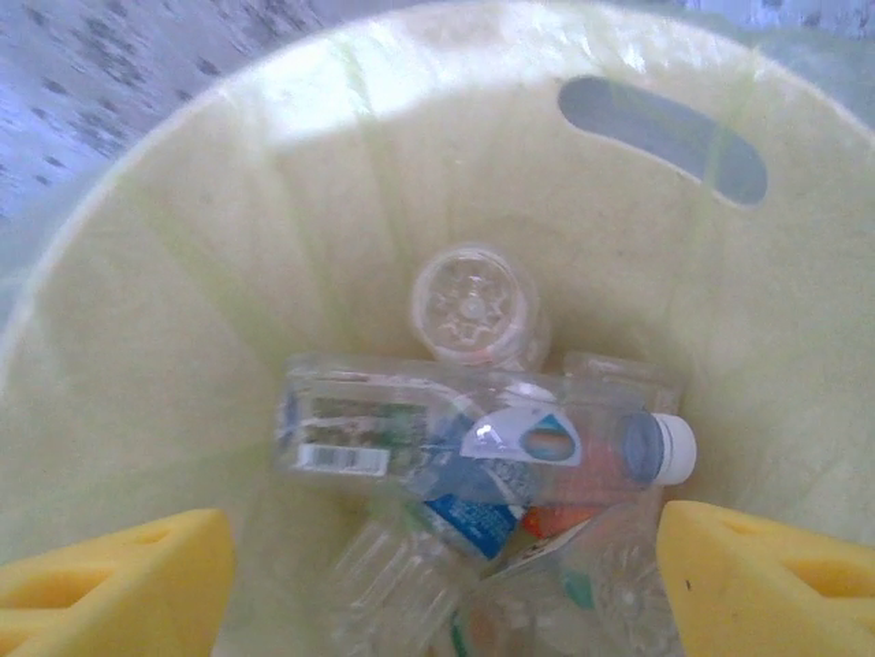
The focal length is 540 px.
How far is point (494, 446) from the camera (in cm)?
21.6
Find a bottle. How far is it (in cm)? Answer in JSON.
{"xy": [479, 314], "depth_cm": 25.3}
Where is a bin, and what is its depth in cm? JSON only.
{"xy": [265, 229], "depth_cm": 23.9}
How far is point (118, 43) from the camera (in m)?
0.338
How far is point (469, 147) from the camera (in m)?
0.245
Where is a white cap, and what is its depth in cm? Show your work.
Pixel: (678, 441)
Opposite edges: (675, 416), (675, 483)
Apparent span = 483 - 416 = 67 px
Real span ~ 3.0 cm
Distance = focal length * real span / apparent span = 540 * 3.0 / 67 = 24.2 cm
